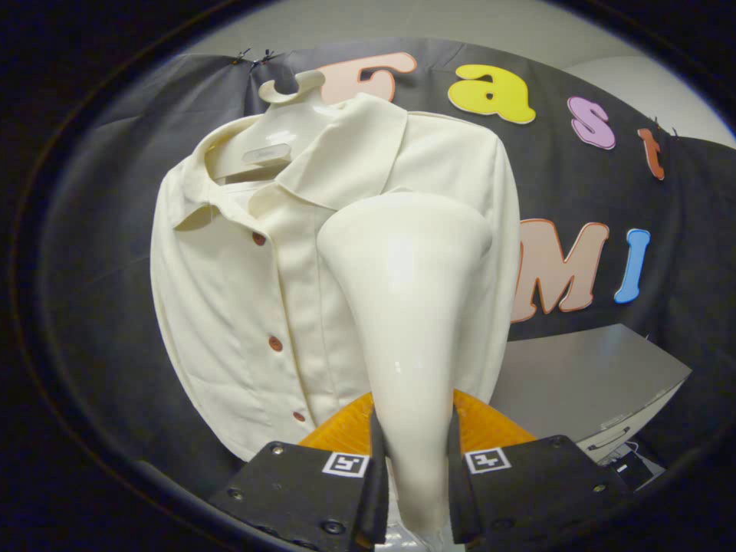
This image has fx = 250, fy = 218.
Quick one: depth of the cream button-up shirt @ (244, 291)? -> 200 mm or so.
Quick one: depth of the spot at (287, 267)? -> 186 mm or so.
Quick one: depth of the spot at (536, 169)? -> 463 mm or so.
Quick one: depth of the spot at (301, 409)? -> 215 mm or so.
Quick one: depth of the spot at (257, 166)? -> 186 mm or so.
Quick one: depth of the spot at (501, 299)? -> 199 mm or so.
